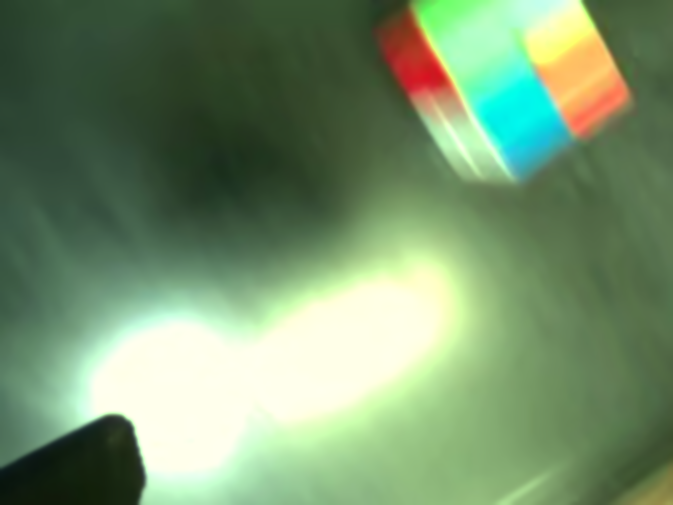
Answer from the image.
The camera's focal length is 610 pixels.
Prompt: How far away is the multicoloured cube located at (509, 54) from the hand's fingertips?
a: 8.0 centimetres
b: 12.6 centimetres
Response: b

